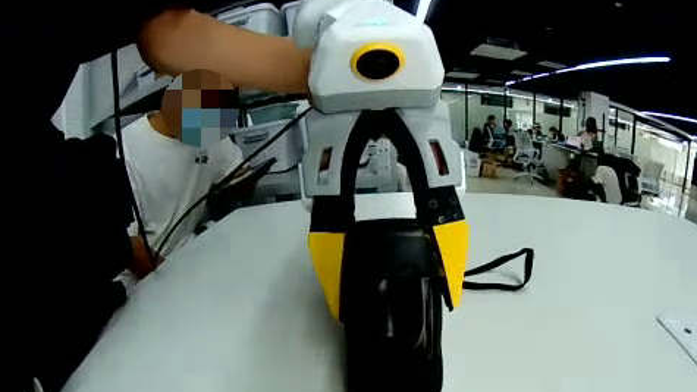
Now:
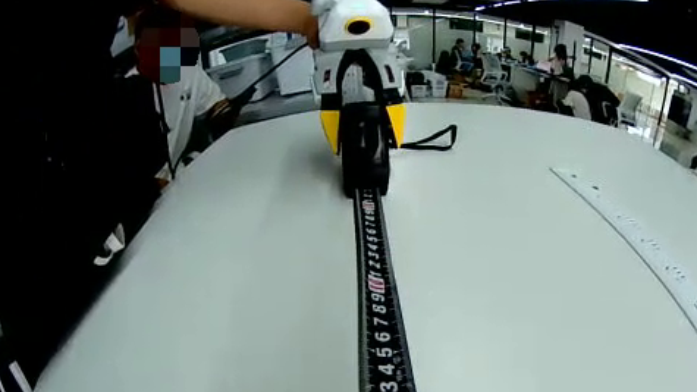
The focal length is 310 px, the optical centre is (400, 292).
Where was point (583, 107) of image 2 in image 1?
[613, 184]
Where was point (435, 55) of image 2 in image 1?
[467, 132]
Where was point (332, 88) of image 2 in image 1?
[333, 185]
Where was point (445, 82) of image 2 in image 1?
[478, 161]
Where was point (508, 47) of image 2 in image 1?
[538, 123]
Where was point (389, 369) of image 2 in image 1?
out of view
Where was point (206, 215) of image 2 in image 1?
[145, 384]
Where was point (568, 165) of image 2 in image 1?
[670, 303]
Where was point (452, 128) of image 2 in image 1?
[524, 254]
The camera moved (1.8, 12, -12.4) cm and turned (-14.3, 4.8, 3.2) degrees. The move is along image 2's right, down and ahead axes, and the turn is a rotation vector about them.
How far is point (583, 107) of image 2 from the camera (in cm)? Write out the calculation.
Same point in image 1: (613, 184)
Lens distortion: too large to triangulate
Estimated depth ≈ 278.6 cm
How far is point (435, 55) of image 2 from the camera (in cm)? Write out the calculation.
Same point in image 1: (467, 132)
Lens distortion: too large to triangulate
Estimated depth ≈ 446.9 cm
